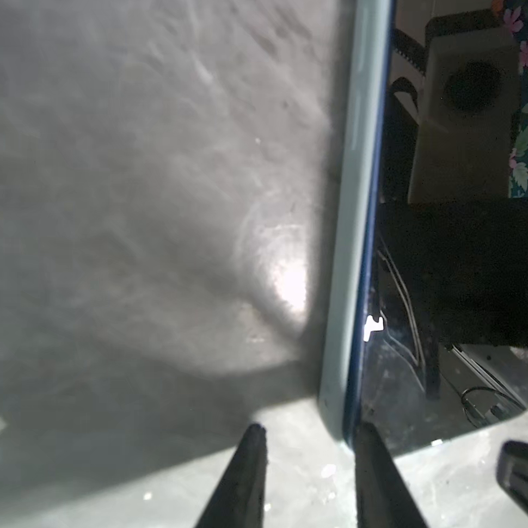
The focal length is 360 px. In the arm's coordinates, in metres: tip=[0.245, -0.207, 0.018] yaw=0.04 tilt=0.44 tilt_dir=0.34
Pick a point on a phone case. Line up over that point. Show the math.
Phone case: pixel (355, 190)
Where the gripper would land: (293, 412)
Error right in the picture ≈ 0.013 m
Error up in the picture ≈ 0.061 m
Picture right, in the arm's axes = (cos(yaw), sin(yaw)) = (cos(0.04), sin(0.04)) = (0.999, 0.040)
Picture up, in the arm's axes = (-sin(yaw), cos(yaw)) = (-0.040, 0.999)
Move = error right × picture right + error up × picture up = 0.013 × (0.999, 0.040) + 0.061 × (-0.040, 0.999) = (0.011, 0.061) m
Goal = tip + move = (0.245, -0.207) + (0.011, 0.061) = (0.256, -0.146) m
Length of the move = √(0.011² + 0.061²) = 0.062 m
Already lined up (within 0.02 m)? 0.062 ≥ 0.02, so no
